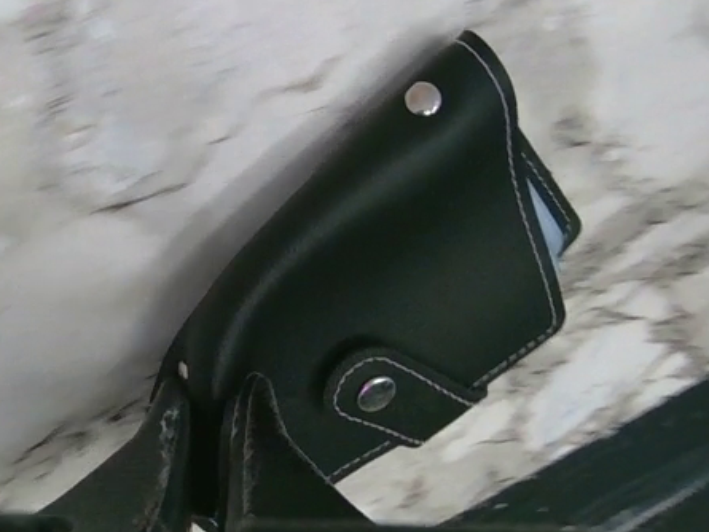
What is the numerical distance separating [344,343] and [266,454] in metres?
0.057

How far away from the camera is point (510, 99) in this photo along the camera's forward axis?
147 millimetres

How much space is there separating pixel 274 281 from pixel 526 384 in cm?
11.1

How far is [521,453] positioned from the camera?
0.771 ft

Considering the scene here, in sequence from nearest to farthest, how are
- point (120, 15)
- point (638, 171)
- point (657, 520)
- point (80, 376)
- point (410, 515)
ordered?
point (120, 15) < point (80, 376) < point (638, 171) < point (410, 515) < point (657, 520)

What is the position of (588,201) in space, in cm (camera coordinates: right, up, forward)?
(6.1, 1.7, 19.4)

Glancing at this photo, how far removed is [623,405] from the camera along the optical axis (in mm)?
253

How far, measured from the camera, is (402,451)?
203 millimetres

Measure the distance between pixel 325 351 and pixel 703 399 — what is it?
7.65 inches

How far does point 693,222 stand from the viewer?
0.731ft

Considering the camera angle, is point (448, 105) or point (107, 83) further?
point (448, 105)

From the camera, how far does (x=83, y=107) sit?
11.5 cm

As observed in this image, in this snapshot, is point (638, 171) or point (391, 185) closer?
point (391, 185)

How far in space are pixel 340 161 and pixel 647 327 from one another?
0.143 meters

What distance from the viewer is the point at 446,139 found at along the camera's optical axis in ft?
0.468

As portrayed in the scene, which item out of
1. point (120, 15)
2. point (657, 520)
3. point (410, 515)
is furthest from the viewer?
point (657, 520)

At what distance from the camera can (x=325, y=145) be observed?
14.4 centimetres

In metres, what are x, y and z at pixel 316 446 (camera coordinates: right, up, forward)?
(-0.009, -0.042, 0.160)

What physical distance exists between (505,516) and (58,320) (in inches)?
7.19

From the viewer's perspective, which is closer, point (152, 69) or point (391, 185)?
point (152, 69)

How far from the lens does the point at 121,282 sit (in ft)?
0.435

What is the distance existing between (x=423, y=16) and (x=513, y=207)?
1.78 inches

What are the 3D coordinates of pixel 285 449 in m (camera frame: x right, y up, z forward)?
(-0.010, -0.027, 0.099)
